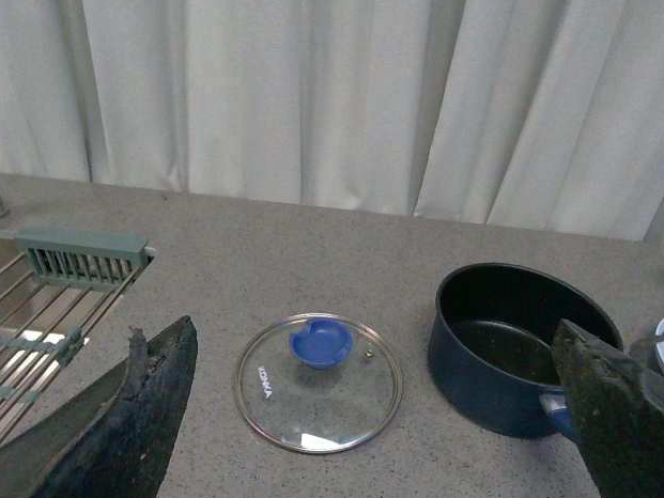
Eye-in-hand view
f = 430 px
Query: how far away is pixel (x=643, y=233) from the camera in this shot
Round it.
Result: roughly 71 centimetres
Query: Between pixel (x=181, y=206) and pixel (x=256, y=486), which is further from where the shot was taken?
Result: pixel (x=181, y=206)
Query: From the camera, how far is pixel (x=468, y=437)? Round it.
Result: roughly 39 centimetres
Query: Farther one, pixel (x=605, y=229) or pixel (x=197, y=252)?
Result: pixel (x=605, y=229)
